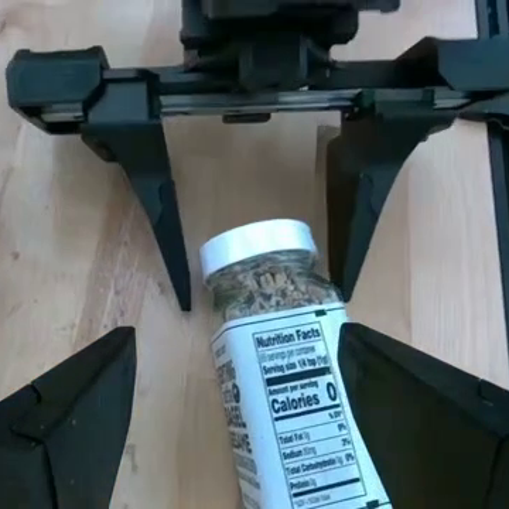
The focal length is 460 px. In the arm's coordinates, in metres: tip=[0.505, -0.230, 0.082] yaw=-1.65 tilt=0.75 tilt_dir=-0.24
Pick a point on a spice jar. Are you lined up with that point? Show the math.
Spice jar: pixel (280, 375)
Where the gripper would land if lowered vertically: (187, 383)
Error right in the image ≈ 0.024 m
Error up in the image ≈ -0.002 m
Image right, in the arm's axes = (cos(yaw), sin(yaw)) = (cos(-1.65), sin(-1.65)) = (-0.079, -0.997)
Image up, in the arm's axes = (-sin(yaw), cos(yaw)) = (0.997, -0.079)
Move = error right × image right + error up × image up = 0.024 × (-0.079, -0.997) + (-0.002) × (0.997, -0.079) = (-0.004, -0.024) m
New position = tip + move = (0.505, -0.230) + (-0.004, -0.024) = (0.501, -0.254) m
Length of the move = √((-0.004)² + (-0.024)²) = 0.024 m
Lined up (within 0.02 m)? 0.024 ≥ 0.02, so no
